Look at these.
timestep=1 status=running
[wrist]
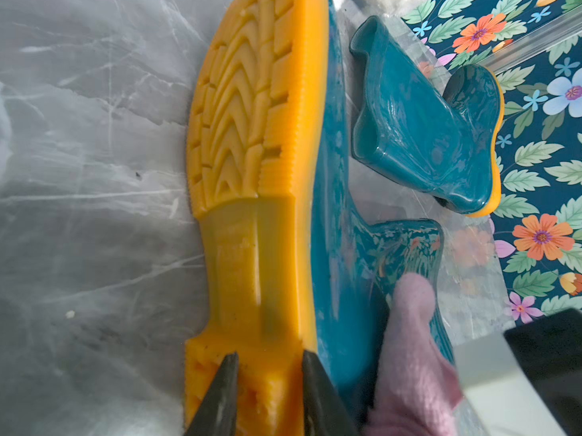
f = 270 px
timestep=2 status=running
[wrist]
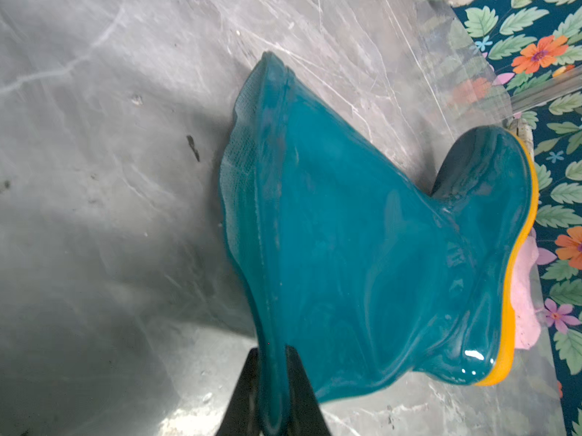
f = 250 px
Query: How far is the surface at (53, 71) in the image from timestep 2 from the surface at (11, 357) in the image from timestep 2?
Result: 4.5 in or so.
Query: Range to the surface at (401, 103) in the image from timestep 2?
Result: That's 12.0 in.
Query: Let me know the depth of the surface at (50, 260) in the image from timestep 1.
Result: Roughly 3.6 in from the viewpoint.
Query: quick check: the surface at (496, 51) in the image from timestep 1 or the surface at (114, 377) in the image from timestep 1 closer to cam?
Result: Pretty sure it's the surface at (114, 377) in the image from timestep 1.
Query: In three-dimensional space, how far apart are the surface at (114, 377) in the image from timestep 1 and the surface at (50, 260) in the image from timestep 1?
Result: My estimate is 1.8 in.
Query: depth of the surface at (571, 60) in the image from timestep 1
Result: Around 20.4 in.
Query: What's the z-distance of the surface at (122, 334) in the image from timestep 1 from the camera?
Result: About 4.0 in.
